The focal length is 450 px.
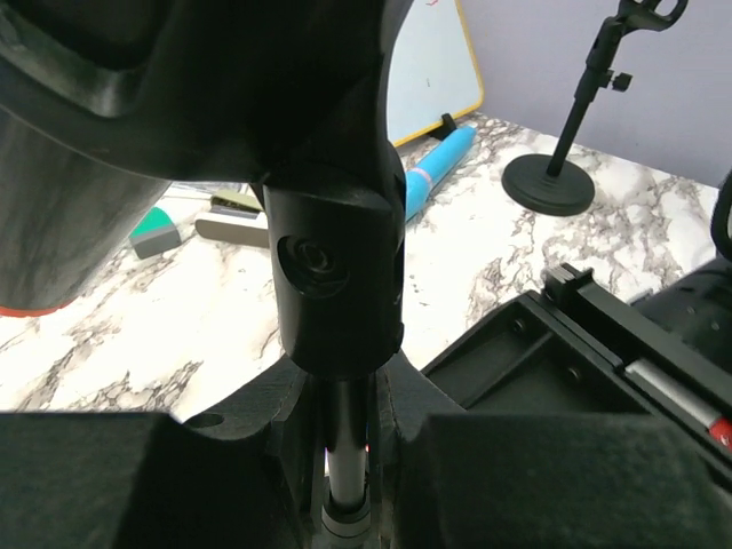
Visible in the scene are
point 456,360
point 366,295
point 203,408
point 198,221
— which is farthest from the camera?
point 198,221

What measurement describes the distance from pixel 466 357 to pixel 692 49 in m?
0.590

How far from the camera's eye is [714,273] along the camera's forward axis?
191 millimetres

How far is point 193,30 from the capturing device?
48 millimetres

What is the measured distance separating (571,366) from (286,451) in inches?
5.42

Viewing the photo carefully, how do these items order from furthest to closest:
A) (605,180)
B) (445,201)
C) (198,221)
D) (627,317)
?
(605,180), (445,201), (198,221), (627,317)

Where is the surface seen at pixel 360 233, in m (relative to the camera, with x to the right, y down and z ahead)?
(-0.001, -0.007, 0.070)

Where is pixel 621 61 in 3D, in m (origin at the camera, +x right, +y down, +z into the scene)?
(0.332, -0.289, 0.584)

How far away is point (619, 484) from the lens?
3.1 centimetres

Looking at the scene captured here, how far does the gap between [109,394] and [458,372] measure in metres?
0.286

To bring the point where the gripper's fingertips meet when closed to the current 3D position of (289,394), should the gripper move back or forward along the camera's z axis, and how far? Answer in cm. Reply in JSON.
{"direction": "back", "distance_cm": 6.2}

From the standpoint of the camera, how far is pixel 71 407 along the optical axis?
33.2 cm

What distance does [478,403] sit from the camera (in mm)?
175

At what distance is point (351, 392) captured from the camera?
9.8 cm

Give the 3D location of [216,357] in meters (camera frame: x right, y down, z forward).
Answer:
(-0.127, 0.064, 0.370)

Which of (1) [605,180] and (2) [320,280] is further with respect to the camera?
(1) [605,180]

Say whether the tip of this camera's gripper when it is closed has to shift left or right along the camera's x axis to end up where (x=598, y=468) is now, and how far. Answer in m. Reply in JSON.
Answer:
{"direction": "right", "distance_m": 0.023}

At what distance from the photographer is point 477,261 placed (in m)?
0.468

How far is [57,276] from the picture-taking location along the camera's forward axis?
0.271 ft

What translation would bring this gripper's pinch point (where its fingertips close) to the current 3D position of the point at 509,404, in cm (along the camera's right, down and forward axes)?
(6.1, 2.9, 2.4)

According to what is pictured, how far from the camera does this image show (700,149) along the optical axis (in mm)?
602

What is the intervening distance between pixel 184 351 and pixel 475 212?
0.344 meters

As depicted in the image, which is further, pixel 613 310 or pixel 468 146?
pixel 468 146

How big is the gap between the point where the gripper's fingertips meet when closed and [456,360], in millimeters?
62

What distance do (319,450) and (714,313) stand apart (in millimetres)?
163

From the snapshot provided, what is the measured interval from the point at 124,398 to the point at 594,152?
0.649 metres

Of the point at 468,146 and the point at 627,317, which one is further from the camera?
the point at 468,146
